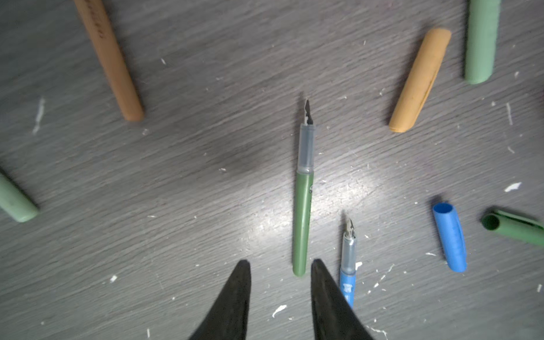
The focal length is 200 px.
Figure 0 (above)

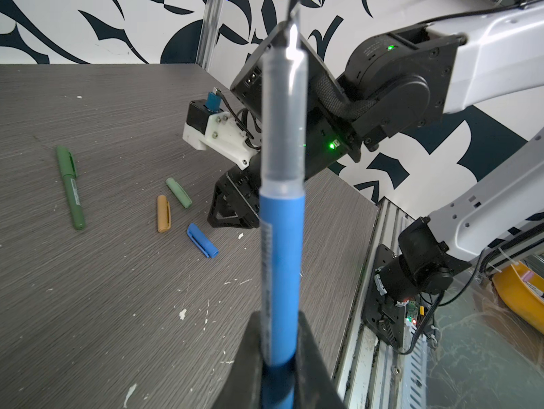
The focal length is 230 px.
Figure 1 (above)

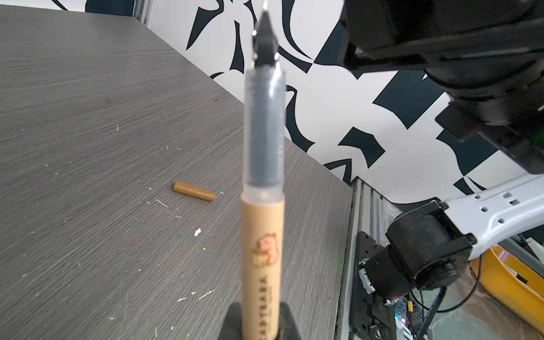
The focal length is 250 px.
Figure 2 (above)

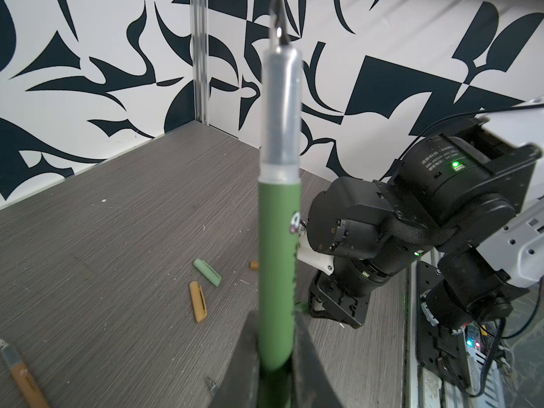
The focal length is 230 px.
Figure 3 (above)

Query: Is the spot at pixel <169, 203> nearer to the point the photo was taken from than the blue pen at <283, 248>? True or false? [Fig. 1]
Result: false
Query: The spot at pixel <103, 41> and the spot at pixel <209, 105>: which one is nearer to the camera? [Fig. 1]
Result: The spot at pixel <209, 105> is closer to the camera.
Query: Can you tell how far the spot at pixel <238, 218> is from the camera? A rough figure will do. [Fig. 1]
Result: About 280 mm.
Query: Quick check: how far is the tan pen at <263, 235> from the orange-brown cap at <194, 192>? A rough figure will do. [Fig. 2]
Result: Looks like 289 mm.
